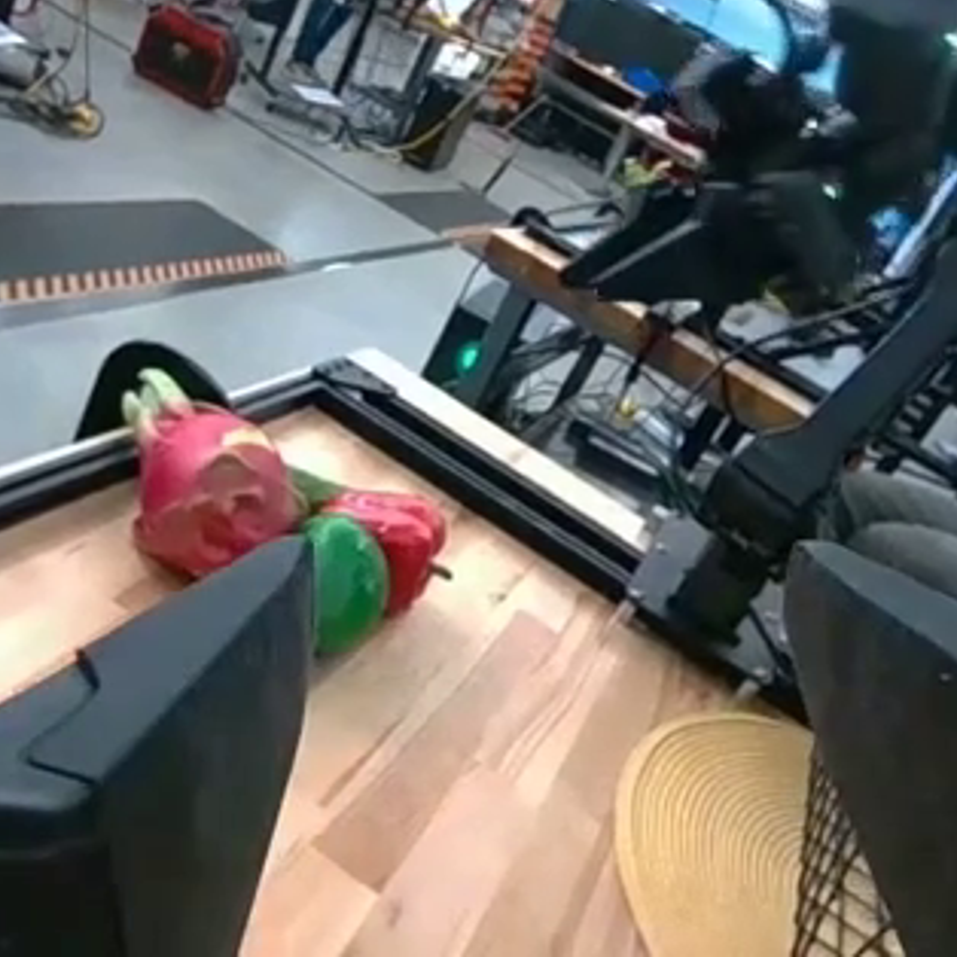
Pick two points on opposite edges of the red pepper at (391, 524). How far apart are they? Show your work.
Real span ~ 6.8 cm
Edge pixels: (370, 490), (426, 581)
Apparent span = sqrt((426 - 370)**2 + (581 - 490)**2) = 107 px
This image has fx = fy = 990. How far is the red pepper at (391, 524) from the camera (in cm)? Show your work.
Depth = focal length * real span / apparent span = 990 * 6.8 / 107 = 62.9 cm
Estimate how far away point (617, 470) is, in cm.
277.2
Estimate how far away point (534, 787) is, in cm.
54.8
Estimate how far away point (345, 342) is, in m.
3.321
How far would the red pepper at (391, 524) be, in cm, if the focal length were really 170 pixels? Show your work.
Depth = focal length * real span / apparent span = 170 * 6.8 / 107 = 10.8 cm
